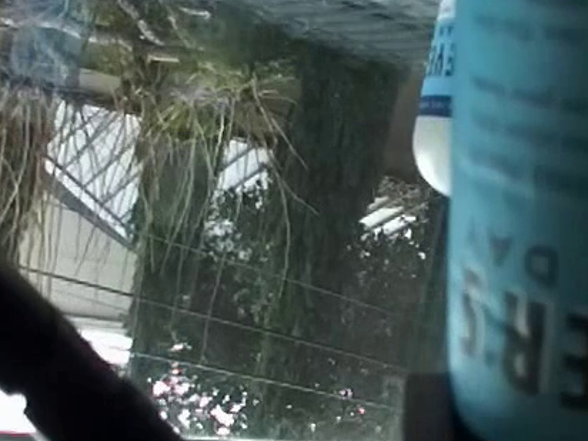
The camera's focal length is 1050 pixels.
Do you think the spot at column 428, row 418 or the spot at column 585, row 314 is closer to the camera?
The spot at column 585, row 314
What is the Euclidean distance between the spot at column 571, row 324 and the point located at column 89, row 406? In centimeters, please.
6.7cm
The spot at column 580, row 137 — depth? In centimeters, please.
11.1cm
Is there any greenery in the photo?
Yes, there is greenery in the background.
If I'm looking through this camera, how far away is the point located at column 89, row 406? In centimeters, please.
14.5cm
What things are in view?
A blue container with dark lettering, another blue-and-white container, a dark diagonal shape, and a window-like view of greenery.
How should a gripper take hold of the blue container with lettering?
Grip gently around its sides
